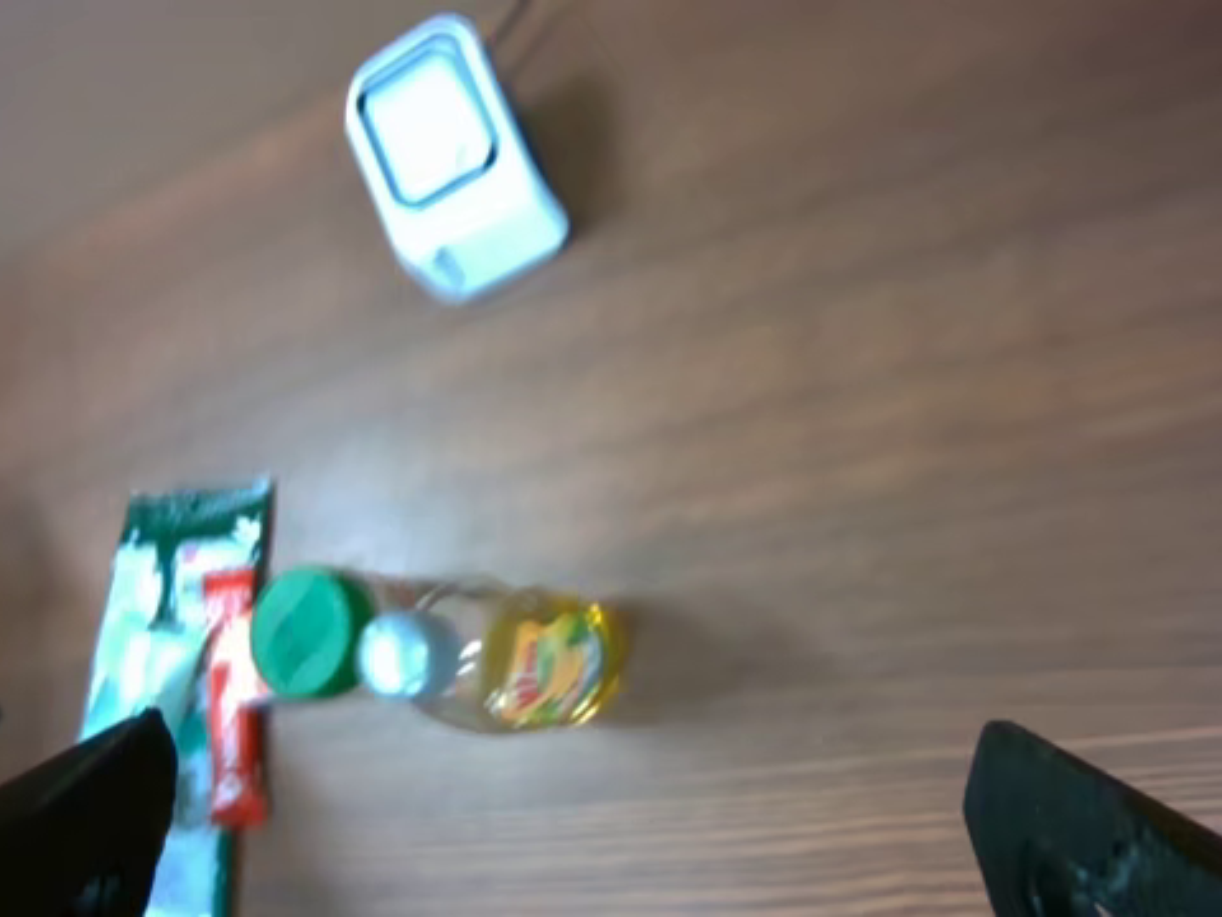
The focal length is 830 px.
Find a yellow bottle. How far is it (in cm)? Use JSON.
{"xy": [502, 658], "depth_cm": 31.8}
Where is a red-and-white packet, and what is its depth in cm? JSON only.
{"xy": [240, 755], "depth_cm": 48.8}
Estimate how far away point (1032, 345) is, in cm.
37.3
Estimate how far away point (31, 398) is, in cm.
69.4
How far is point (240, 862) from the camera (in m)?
0.489
